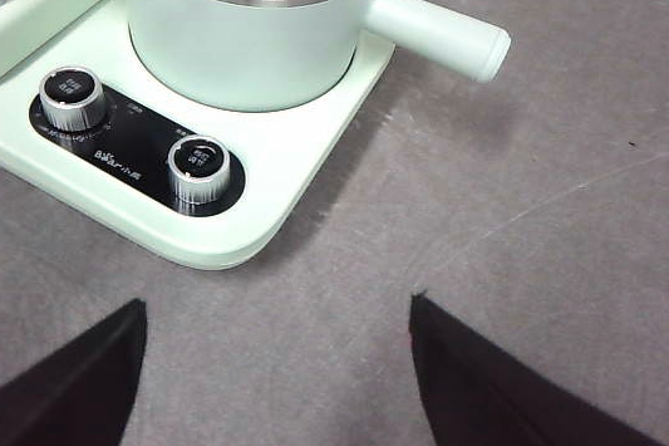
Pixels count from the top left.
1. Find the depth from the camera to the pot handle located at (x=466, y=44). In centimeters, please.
Around 31.2 cm.
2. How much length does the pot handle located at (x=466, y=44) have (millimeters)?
Around 78 mm.
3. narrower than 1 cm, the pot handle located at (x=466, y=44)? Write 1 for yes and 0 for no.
0
